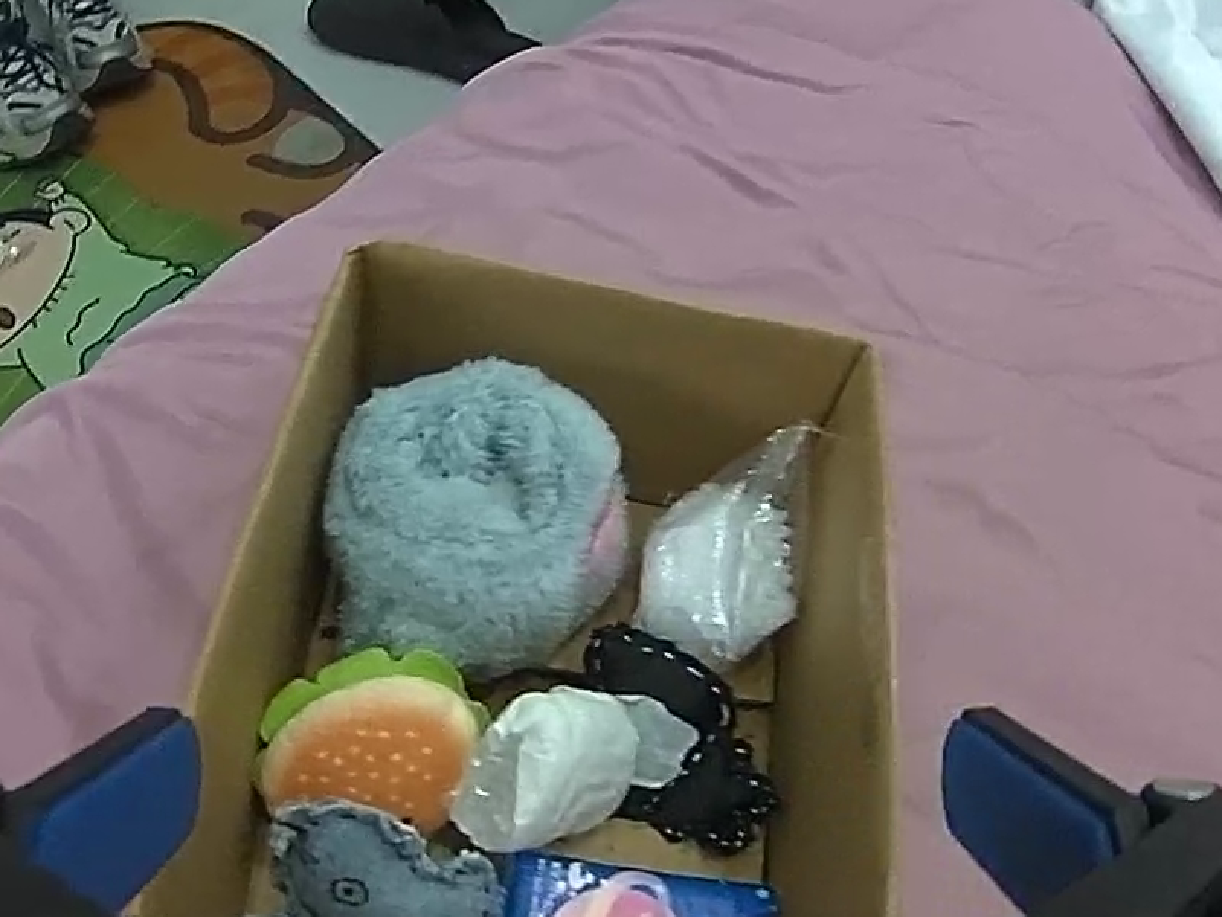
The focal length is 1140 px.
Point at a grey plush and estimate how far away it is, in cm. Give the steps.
Pixel: (475, 481)
Endpoints: (469, 362), (475, 675)
Size in the image = √((475 - 469)² + (675 - 362)²) = 313 px
Real size ≈ 8.6 cm
Distance = focal length · real size / size in the image = 1140 · 8.6 / 313 = 31.3 cm
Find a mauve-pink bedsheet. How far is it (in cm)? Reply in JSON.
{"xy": [1202, 528], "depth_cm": 40.8}
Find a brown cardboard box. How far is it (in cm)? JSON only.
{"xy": [685, 385], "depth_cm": 33.8}
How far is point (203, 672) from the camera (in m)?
0.230
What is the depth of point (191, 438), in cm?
36.7
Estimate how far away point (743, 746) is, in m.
0.305
